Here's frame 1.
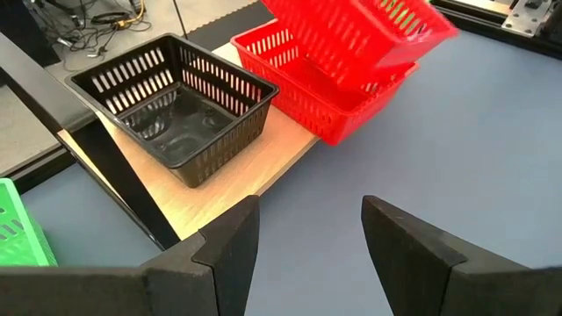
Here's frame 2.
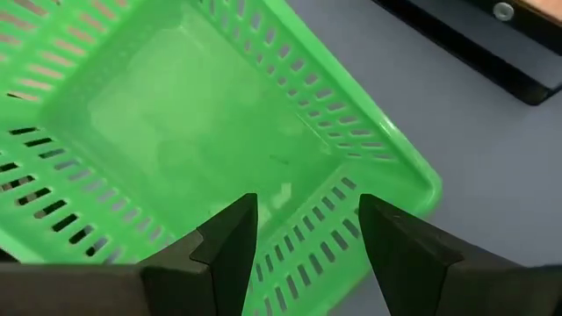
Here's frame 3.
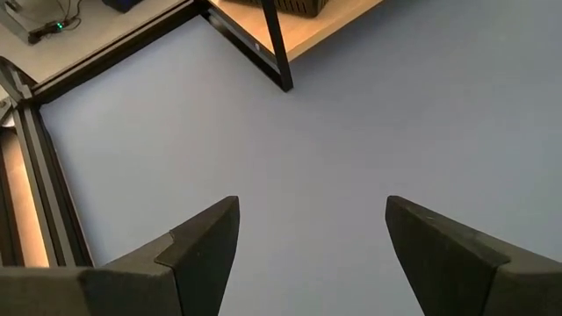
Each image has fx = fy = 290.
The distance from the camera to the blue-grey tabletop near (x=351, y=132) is 26.7 centimeters.
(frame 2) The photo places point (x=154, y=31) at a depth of 17.4 centimeters.
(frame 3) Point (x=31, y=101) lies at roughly 34.9 centimeters from the camera.
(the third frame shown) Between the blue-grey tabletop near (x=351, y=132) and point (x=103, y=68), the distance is 33.5 centimeters.
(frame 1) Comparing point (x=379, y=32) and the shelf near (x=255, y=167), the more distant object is the shelf near (x=255, y=167).
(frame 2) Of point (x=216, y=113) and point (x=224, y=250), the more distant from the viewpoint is point (x=216, y=113).
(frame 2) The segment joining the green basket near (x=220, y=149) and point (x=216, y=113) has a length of 2.2 centimeters.
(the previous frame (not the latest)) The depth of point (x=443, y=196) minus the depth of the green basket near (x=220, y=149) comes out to -3.0 centimeters.
